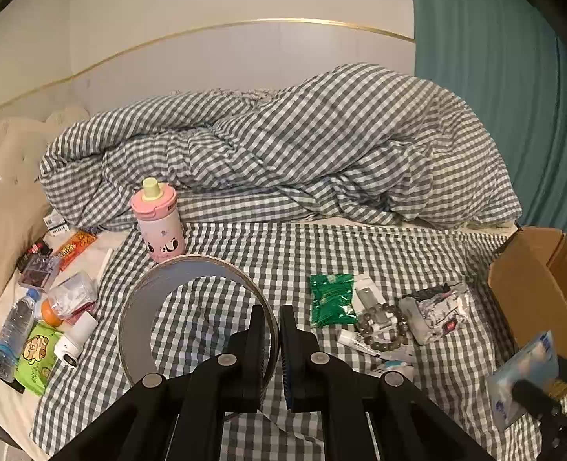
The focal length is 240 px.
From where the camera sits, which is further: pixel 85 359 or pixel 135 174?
pixel 135 174

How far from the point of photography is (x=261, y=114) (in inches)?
16.23

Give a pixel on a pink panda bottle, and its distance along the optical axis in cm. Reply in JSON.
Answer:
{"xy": [159, 226], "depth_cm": 38.5}

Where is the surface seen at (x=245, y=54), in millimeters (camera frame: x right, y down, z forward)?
(-178, -919, 1005)

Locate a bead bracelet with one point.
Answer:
(383, 328)

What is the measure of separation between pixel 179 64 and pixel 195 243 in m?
1.146

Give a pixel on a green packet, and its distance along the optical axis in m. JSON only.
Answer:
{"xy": [331, 300], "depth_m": 0.337}

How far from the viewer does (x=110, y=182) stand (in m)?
0.478

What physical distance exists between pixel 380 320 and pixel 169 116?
0.577m

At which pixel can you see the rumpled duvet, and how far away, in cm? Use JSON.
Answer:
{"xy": [278, 158], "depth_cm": 44.6}

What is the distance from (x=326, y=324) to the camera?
32.8 cm

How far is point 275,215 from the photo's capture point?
1.685 feet

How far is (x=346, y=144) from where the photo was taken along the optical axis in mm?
436

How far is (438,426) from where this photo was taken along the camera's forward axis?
4.0 centimetres

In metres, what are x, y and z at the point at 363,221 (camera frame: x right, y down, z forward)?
(0.178, -0.022, 0.522)

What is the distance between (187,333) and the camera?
31.1 centimetres

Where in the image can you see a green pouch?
(37, 359)

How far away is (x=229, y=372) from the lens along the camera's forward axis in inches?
2.64

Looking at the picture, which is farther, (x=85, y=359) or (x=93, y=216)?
(x=93, y=216)

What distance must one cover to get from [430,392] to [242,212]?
472 millimetres

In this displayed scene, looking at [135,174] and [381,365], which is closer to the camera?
[381,365]

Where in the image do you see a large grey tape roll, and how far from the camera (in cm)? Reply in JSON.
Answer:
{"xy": [196, 319], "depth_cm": 32.6}

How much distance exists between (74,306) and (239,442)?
35.8 centimetres
